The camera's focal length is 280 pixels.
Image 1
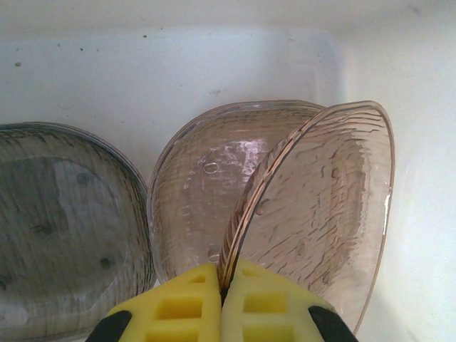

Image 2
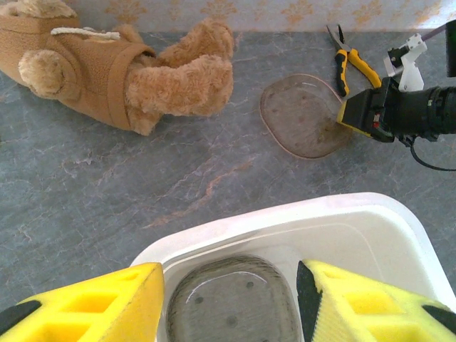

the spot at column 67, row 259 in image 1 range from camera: 200 mm
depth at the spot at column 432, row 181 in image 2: 458 mm
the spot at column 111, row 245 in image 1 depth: 202 mm
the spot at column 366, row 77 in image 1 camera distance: 196 mm
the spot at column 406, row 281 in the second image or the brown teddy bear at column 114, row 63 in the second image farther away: The brown teddy bear at column 114, row 63 in the second image
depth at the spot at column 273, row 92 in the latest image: 458 mm
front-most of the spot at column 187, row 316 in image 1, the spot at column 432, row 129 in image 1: The spot at column 187, row 316 in image 1
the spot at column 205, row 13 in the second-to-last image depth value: 167 mm
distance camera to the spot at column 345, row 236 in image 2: 265 mm
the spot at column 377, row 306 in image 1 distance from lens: 266 mm
